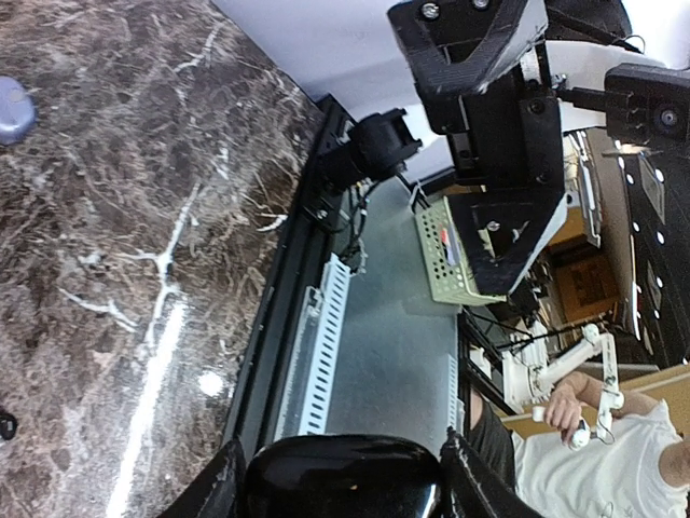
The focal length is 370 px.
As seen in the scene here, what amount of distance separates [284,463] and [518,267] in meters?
0.125

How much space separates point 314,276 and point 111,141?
0.285 metres

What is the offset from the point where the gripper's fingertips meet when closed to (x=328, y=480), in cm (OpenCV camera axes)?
(-0.4, -0.3, -1.7)

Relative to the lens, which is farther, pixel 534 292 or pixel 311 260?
pixel 534 292

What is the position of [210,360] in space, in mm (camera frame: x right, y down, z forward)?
(-113, 91, 314)

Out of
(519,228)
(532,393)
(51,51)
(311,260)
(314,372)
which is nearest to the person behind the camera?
(519,228)

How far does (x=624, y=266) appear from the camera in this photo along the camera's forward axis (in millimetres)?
4215

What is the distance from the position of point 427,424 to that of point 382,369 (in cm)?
15.8

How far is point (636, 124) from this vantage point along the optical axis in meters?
0.130

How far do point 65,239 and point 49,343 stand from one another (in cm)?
8.3

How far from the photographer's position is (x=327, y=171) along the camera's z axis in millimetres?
520

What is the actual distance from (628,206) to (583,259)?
3.710ft

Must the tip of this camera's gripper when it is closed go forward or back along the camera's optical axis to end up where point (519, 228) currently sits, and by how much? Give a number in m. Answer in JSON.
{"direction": "forward", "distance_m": 0.085}

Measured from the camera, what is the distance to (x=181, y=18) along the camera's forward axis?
404 mm

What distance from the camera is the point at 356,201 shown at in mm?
584

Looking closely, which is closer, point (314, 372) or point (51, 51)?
point (51, 51)

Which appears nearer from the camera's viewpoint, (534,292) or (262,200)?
(262,200)

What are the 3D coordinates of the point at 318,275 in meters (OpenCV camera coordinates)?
(-0.022, 0.019, 0.471)

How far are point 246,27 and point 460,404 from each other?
84.0cm

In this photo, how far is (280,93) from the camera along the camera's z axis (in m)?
0.537

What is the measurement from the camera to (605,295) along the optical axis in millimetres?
4310

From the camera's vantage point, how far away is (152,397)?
0.258 meters

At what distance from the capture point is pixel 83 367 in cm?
22.2

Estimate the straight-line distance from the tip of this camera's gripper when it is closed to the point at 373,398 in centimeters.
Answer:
41.3

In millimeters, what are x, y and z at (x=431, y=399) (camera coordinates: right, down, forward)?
(169, 245, 608)

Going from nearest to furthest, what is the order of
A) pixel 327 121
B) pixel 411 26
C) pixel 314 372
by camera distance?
pixel 411 26, pixel 314 372, pixel 327 121

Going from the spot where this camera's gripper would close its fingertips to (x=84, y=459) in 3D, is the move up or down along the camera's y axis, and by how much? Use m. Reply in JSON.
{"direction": "down", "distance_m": 0.088}
